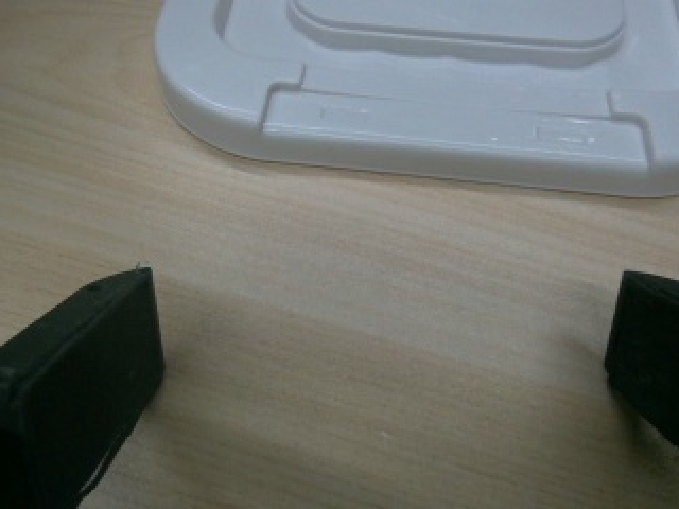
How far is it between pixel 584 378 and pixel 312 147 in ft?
0.265

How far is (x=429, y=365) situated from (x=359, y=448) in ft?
0.072

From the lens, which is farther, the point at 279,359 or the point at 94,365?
the point at 279,359

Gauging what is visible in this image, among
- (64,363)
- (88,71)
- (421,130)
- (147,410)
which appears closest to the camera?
(64,363)

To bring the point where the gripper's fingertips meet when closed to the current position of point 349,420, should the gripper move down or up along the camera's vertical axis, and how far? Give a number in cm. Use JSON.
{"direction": "down", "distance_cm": 2.7}

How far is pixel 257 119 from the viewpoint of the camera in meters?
0.114

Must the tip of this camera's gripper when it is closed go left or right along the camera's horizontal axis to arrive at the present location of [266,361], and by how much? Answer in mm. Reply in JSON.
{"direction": "left", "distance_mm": 25}

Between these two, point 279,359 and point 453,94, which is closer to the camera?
point 279,359

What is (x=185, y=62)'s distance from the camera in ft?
0.400

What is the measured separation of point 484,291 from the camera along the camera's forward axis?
105 millimetres

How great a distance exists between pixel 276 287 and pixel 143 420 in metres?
0.038

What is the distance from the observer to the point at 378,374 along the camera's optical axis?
0.316 feet

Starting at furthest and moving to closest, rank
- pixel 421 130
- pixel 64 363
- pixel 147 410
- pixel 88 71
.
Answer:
pixel 88 71
pixel 421 130
pixel 147 410
pixel 64 363

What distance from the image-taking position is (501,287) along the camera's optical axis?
4.13 inches

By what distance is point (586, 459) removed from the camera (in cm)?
8.8

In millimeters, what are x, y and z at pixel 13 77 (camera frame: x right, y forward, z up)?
(-98, 138, 53)

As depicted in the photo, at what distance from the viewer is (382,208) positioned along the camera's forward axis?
0.115 metres

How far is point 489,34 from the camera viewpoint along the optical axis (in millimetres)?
127

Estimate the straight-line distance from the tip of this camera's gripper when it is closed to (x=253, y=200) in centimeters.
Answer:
3.7

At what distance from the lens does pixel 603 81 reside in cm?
12.7

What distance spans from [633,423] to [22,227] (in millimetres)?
145

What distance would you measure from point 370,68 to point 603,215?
72mm

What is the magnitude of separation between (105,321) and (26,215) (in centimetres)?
7.3

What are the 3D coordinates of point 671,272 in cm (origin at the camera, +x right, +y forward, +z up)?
(7.7, 10.6, -0.4)

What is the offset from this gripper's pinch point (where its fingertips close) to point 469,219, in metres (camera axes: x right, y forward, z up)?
(0.023, 0.001, 0.015)

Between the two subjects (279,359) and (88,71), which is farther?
(88,71)

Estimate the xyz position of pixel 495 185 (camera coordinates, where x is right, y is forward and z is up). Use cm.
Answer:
(4.0, 11.8, 1.8)
